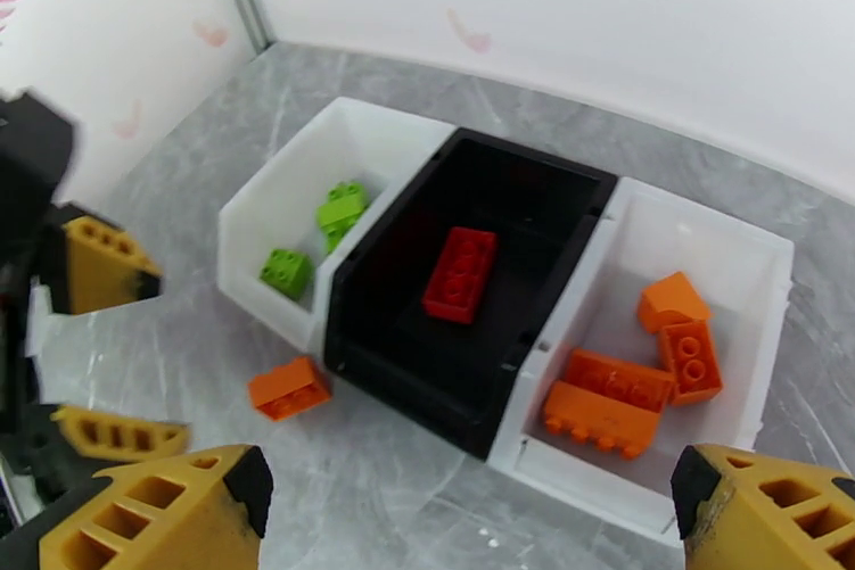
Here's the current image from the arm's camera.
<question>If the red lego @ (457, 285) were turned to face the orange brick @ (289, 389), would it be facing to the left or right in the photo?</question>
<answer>left</answer>
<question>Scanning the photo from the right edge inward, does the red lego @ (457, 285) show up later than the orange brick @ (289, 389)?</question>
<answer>no</answer>
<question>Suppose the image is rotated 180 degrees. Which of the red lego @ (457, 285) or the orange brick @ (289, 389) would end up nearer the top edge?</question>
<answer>the orange brick</answer>
